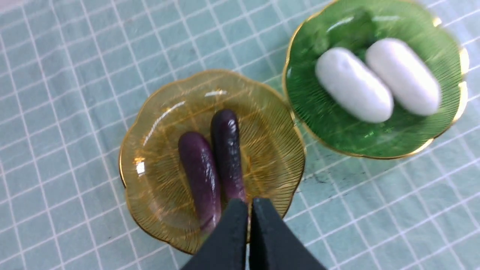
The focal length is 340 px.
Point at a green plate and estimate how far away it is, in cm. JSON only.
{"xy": [354, 23], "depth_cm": 50.0}
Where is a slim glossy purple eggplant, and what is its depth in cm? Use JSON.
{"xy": [197, 158], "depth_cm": 44.5}
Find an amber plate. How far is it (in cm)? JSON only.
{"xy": [180, 107], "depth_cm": 48.4}
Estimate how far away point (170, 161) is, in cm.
48.9
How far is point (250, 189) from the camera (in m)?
0.476
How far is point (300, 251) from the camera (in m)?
0.081
